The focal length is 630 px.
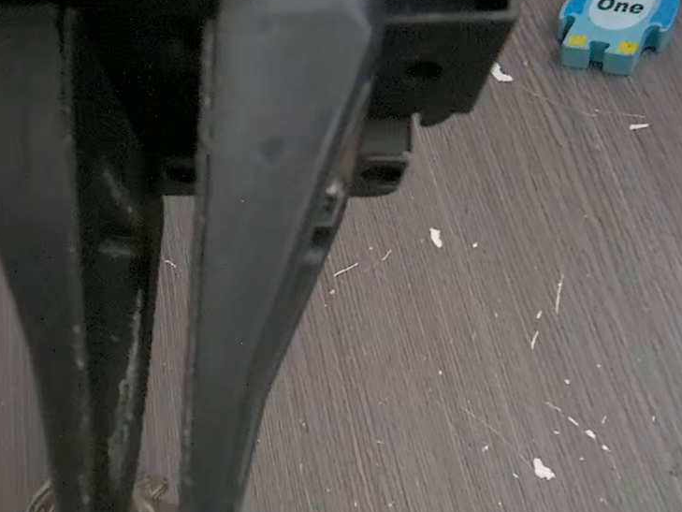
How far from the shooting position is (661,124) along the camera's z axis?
414 millimetres

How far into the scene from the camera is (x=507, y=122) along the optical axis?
0.438m

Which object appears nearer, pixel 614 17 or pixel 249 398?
pixel 249 398

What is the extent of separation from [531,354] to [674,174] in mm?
113

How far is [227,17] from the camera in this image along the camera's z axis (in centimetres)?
8.0

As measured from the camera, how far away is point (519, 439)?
1.218 feet

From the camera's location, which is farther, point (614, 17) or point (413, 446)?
point (614, 17)

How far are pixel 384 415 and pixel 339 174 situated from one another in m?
0.322

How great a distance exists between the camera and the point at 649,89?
42.3 cm

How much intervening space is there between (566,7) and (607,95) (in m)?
0.055

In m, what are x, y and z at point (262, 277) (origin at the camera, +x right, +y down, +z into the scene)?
(-0.010, 0.003, 0.081)

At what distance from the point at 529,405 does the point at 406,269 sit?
0.331ft

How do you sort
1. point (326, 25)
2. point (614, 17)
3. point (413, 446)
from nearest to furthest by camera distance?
point (326, 25)
point (413, 446)
point (614, 17)

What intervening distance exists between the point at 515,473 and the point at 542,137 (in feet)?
0.605

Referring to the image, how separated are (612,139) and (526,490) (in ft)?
0.621

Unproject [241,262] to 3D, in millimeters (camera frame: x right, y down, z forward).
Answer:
(-13, 1, 80)

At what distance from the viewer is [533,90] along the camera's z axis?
1.447 feet

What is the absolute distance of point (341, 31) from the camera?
0.265 feet

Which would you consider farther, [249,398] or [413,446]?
[413,446]

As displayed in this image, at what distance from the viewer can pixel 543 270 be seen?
40.1 centimetres

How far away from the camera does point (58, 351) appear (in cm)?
7.9

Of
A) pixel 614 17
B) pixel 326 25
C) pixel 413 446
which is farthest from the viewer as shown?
pixel 614 17

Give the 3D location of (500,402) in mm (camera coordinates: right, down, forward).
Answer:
(81, 77, 381)
